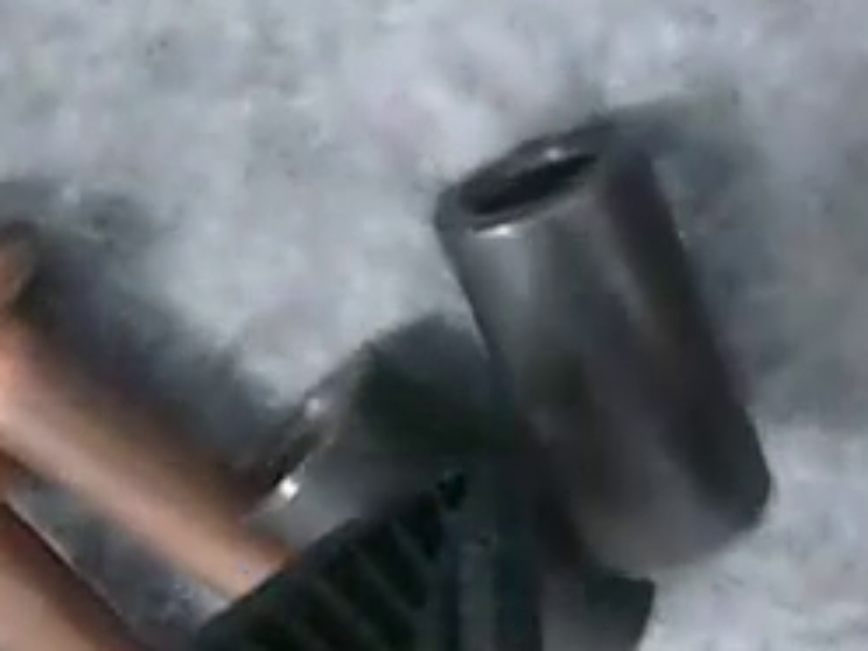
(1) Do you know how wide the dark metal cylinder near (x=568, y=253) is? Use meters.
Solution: roughly 0.017 m
